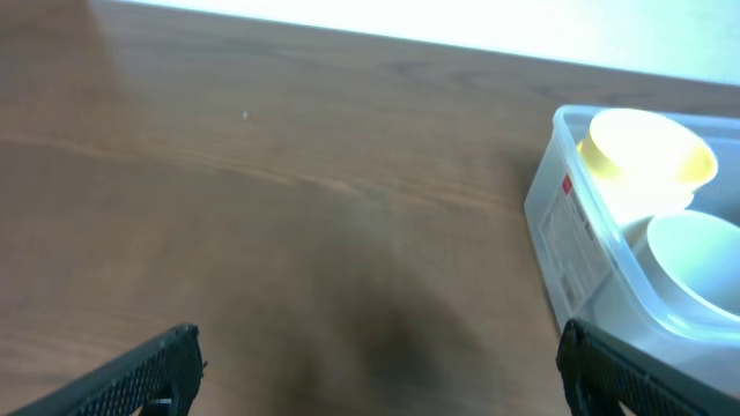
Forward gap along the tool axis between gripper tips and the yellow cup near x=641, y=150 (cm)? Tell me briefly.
The yellow cup near x=641, y=150 is 18.0 cm ahead.

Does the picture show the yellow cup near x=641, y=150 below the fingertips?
No.

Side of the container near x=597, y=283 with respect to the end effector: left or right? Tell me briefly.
right

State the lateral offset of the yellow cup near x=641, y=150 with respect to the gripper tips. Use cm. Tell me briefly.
Estimate: 18.2 cm to the right.

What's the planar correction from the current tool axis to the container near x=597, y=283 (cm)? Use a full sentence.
The gripper should go 12.6 cm to the right and 5.9 cm down.

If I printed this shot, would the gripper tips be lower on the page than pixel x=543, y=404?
No.

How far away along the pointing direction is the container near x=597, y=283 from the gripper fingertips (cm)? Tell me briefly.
Roughly 10.4 cm ahead of the tips.

